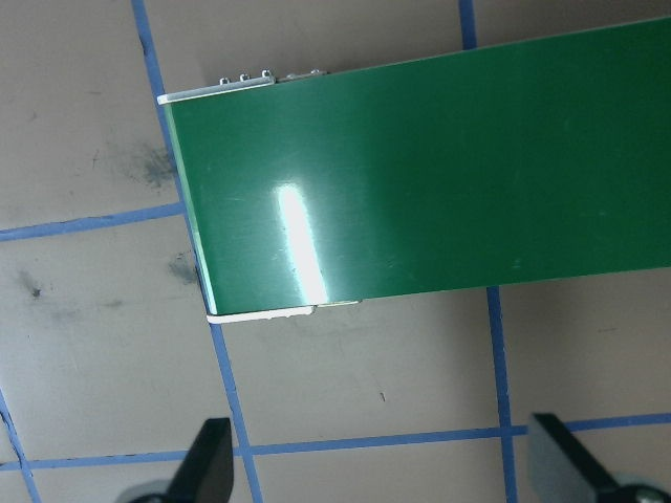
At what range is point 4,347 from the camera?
1.514 feet

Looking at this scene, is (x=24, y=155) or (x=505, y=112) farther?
(x=24, y=155)

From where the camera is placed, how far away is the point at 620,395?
404 millimetres

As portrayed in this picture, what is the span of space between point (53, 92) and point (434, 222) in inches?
12.79

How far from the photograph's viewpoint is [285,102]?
310mm

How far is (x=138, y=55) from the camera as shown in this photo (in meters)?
0.379

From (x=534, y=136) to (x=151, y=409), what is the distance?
406 millimetres

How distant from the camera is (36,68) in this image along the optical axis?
39.1 cm

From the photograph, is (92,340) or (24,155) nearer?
(24,155)

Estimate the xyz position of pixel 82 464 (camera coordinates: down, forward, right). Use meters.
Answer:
(0.218, 0.486, -0.261)

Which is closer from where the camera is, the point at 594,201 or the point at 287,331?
the point at 594,201

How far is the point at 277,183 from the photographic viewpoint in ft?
1.063

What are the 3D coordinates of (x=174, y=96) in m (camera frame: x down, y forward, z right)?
(-0.099, 0.315, -0.108)

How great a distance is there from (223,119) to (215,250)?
9.0 centimetres

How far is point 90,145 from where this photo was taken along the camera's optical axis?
0.402m

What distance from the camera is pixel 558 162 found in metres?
0.302

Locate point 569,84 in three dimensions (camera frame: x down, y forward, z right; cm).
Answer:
(-9.9, 29.0, 13.7)

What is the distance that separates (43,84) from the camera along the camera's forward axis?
1.290ft

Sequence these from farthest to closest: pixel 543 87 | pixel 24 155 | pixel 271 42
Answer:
pixel 24 155, pixel 271 42, pixel 543 87

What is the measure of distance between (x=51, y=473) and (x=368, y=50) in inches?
20.08

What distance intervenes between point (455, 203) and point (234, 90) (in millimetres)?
160

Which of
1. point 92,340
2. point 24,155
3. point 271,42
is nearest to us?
point 271,42

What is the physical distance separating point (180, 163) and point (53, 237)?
18.2 cm
